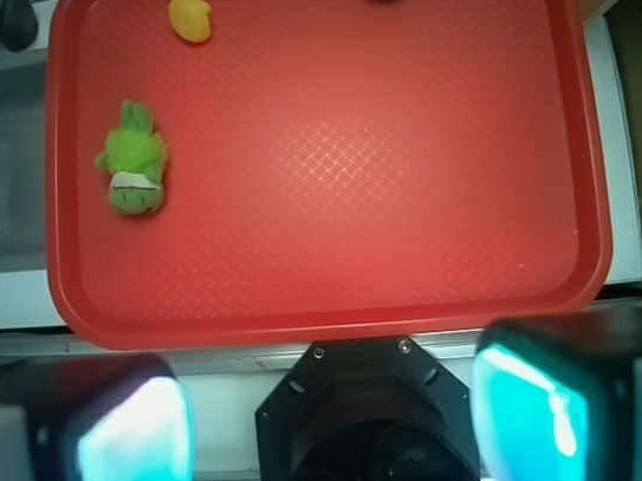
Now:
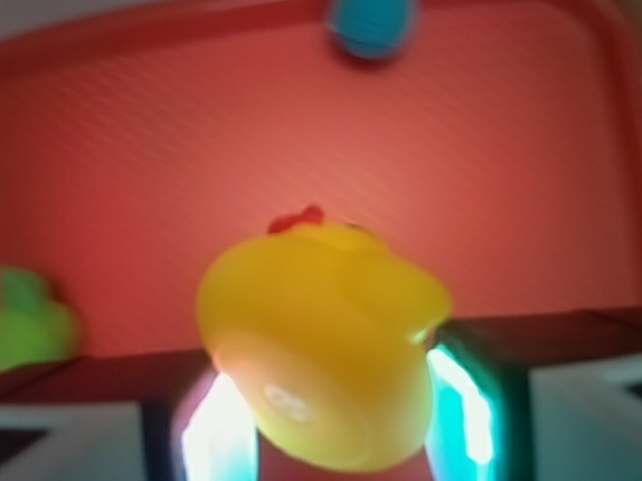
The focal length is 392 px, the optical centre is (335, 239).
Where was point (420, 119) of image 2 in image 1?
[414, 38]
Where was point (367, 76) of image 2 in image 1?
[380, 5]
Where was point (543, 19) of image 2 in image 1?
out of view
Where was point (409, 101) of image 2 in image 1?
[408, 24]
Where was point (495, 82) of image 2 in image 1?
[469, 19]
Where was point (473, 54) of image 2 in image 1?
out of view
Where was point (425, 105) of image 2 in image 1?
[418, 29]
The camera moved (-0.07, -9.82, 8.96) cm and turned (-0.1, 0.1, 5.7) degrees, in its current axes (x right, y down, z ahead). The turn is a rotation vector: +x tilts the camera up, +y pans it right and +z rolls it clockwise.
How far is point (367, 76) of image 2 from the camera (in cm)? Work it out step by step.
Same point in image 1: (380, 5)
Lens distortion: too large to triangulate
Estimated depth ≈ 20.7 cm
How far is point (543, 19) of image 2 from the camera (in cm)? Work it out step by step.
Same point in image 1: out of view, so can't triangulate
Estimated depth ≈ 21.1 cm
